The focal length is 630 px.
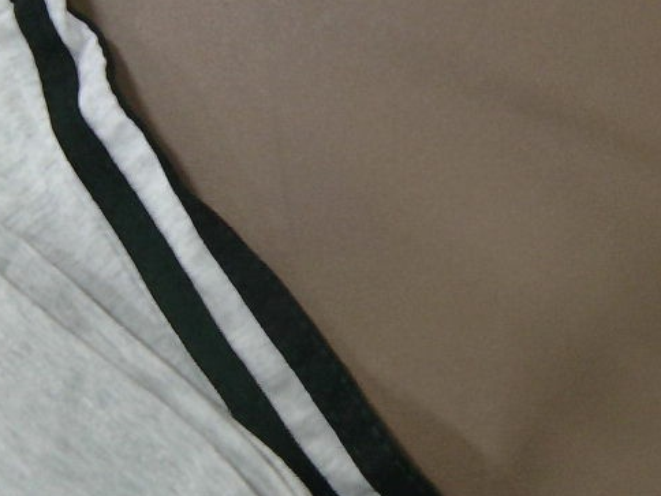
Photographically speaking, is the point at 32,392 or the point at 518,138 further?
the point at 32,392

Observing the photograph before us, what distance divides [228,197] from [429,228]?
56 millimetres

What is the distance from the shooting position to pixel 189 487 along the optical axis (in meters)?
0.17

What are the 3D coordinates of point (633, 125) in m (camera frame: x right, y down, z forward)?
(0.073, -0.030, 0.154)

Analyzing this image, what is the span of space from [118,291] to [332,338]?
0.06m

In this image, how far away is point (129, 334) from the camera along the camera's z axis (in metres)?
0.18

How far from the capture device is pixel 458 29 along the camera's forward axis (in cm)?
16.2

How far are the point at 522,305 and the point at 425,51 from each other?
7.0 centimetres

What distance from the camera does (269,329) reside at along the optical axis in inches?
6.73

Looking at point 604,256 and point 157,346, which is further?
point 157,346

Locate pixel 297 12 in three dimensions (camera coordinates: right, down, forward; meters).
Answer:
(-0.009, -0.064, 0.170)

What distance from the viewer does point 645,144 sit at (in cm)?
15.4

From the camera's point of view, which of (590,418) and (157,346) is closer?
(590,418)

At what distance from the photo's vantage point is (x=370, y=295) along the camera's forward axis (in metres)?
0.17

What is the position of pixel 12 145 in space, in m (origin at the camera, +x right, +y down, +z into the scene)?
(-0.094, -0.030, 0.183)

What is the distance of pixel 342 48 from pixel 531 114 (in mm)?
52

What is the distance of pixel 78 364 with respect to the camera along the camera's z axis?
0.587 feet

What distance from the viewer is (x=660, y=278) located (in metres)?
0.15

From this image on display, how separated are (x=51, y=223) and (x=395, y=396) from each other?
110 millimetres

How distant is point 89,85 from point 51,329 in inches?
2.79

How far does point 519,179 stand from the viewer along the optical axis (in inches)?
6.28
